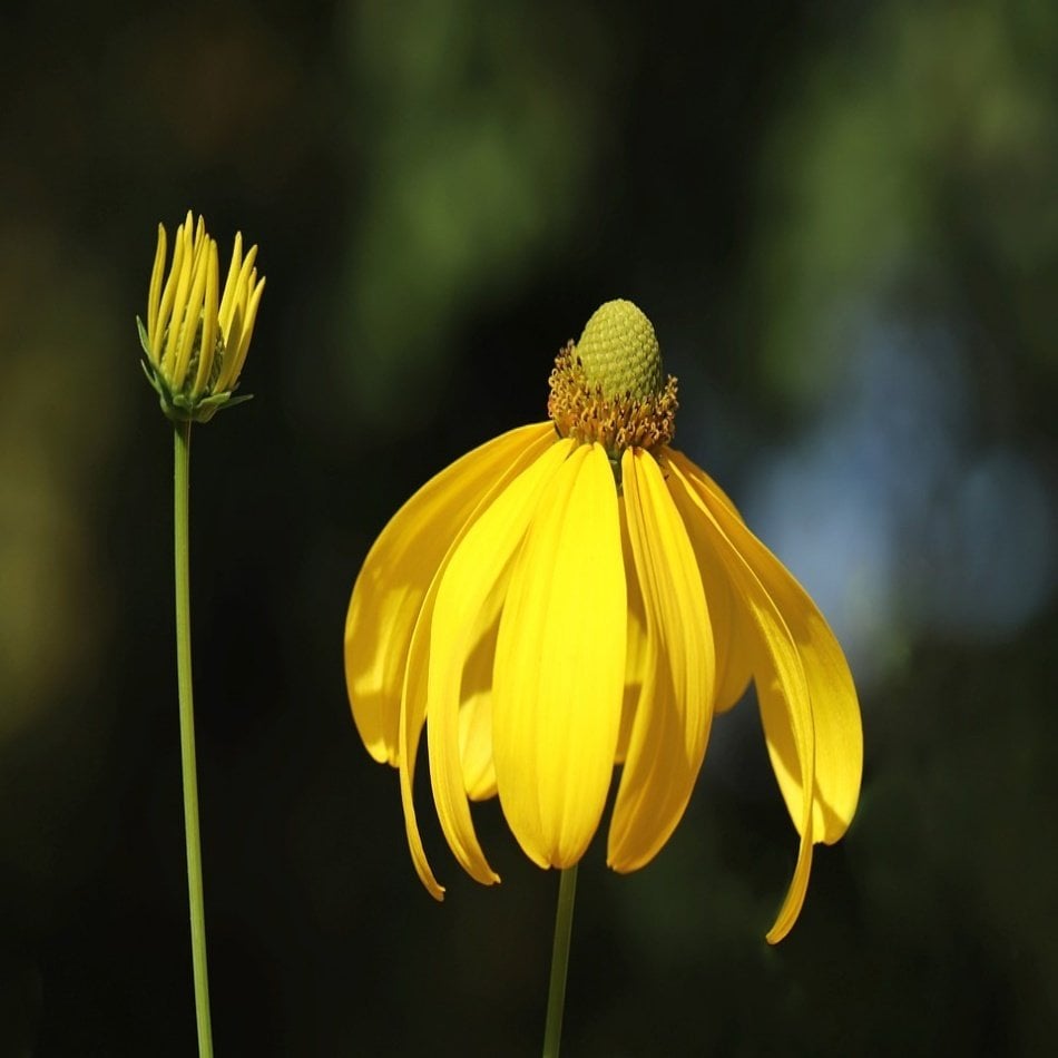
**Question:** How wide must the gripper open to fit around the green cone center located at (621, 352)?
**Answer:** 0.3 in or so.

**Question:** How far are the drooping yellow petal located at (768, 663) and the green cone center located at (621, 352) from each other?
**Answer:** I get 1.4 in.

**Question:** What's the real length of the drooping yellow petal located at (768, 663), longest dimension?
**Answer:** My estimate is 2.0 in.

